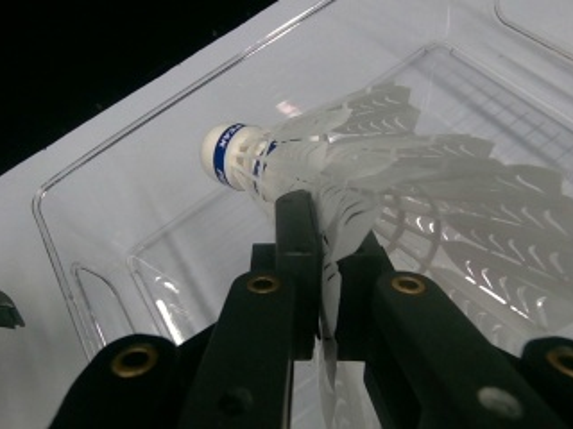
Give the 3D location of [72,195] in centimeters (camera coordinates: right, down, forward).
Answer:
(-15.0, -1.3, 27.0)

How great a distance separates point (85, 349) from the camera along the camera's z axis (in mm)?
218

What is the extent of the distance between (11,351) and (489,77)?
336mm

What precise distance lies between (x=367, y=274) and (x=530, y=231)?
0.294 feet

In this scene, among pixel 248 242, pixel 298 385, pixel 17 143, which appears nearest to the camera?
pixel 298 385

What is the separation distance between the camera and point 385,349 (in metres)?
0.07

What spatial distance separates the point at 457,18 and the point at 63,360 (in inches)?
13.23

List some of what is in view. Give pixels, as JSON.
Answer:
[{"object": "white feather shuttlecock", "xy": [369, 168]}]

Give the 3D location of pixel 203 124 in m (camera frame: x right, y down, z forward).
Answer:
(-0.059, -0.064, 0.276)

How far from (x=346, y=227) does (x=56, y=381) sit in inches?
8.11

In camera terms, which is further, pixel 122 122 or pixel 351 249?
pixel 122 122

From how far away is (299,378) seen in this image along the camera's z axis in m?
0.19

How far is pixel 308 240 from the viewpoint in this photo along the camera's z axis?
8.7 centimetres

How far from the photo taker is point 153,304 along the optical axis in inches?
8.68

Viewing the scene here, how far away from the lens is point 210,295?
216 millimetres

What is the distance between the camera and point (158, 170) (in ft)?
0.87

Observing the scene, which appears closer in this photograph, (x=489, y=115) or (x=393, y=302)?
(x=393, y=302)

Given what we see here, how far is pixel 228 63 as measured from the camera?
0.30 meters
